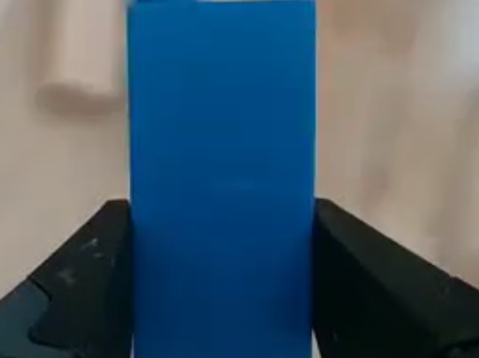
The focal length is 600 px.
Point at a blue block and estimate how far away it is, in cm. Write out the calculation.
Position in the image: (220, 54)
Opposite edges: (130, 186), (312, 186)
Apparent span = 312 − 130 = 182 px
Real span ≈ 2.8 cm
Distance from the camera = focal length × real span ÷ apparent span = 600 × 2.8 ÷ 182 = 9.2 cm
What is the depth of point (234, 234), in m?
0.092
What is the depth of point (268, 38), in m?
0.091
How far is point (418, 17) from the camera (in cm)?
38.9
